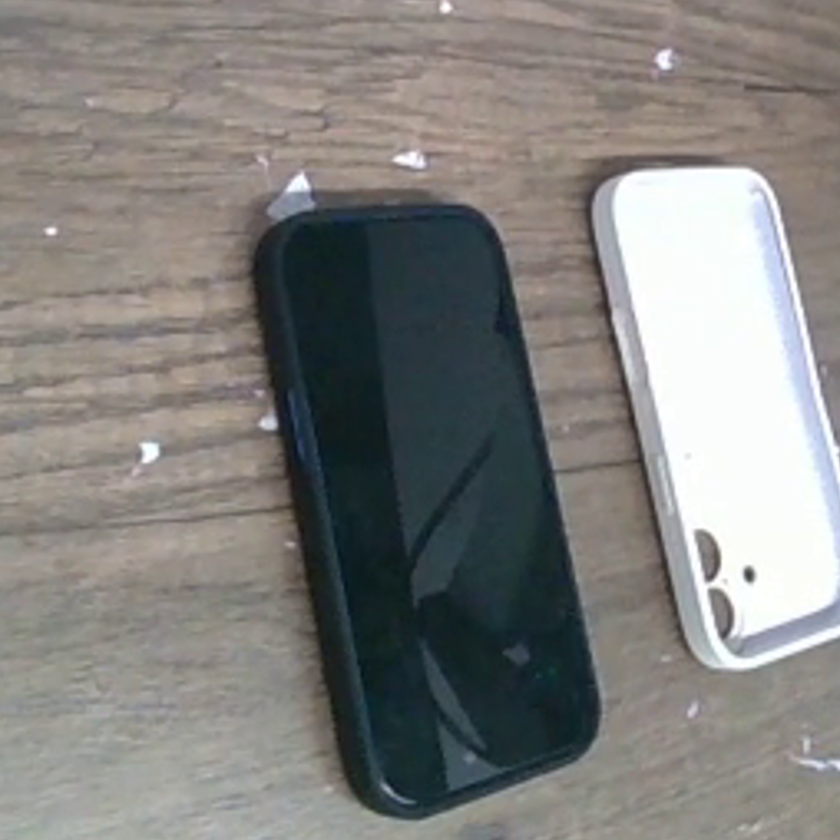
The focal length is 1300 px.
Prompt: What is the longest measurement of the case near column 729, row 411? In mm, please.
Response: 154 mm

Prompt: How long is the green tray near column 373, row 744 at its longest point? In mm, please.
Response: not in the image

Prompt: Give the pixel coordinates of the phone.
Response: column 424, row 491

